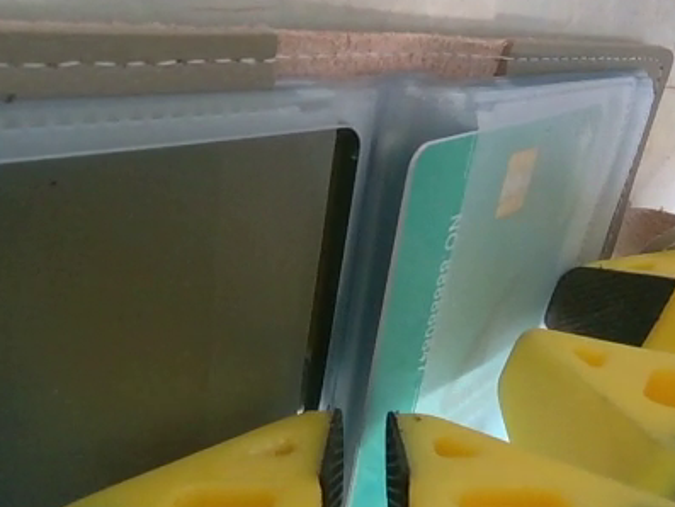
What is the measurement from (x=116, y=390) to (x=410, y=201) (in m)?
0.04

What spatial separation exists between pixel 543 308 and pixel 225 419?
0.252 ft

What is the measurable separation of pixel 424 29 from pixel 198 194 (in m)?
0.04

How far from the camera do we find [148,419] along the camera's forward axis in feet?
0.26

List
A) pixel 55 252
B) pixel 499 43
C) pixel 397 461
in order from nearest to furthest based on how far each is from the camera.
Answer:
pixel 55 252 < pixel 397 461 < pixel 499 43

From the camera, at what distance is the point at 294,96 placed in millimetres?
75

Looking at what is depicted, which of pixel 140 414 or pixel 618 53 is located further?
pixel 618 53

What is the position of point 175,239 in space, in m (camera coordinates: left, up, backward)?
(0.016, 0.002, -0.069)

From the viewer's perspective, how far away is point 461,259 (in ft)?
0.33

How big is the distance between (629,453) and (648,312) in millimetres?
51

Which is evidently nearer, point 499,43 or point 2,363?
point 2,363

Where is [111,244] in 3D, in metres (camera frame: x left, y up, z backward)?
(0.022, 0.001, -0.065)

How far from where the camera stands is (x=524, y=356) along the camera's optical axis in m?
0.11

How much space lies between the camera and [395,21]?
0.286ft

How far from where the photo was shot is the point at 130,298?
0.07 metres

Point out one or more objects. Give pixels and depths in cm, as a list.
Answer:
- dark card [84, 329]: 6.7 cm

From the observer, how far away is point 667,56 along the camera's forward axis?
0.14 metres

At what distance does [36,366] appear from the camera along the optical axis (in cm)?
6.5
